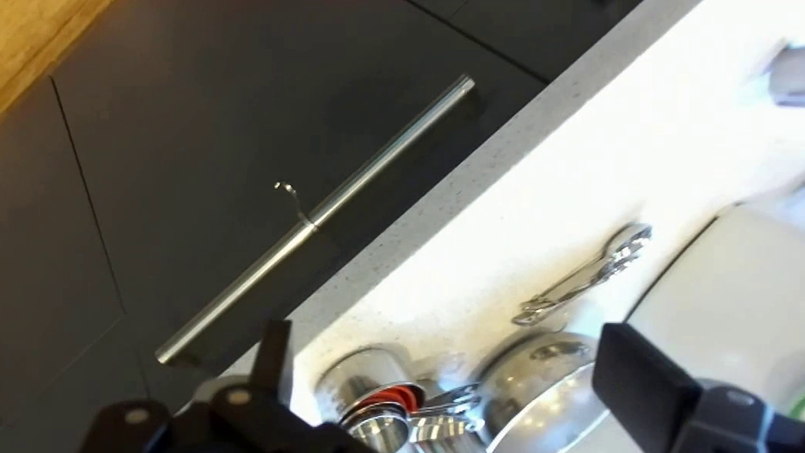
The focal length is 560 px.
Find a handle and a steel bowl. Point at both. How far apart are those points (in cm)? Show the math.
Handle: pixel (293, 239), depth ≈ 48.5 cm
Steel bowl: pixel (542, 371), depth ≈ 52.8 cm
Gap in the image plane ≈ 26.0 cm
Depth gap = 52.8 − 48.5 = 4.3 cm
Distance = √(gap in the image plane² + depth gap²) = √(26.0² + 4.3²) = 26.4 cm
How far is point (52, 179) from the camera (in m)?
0.823
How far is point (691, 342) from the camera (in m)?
0.558
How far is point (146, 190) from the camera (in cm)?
67.3
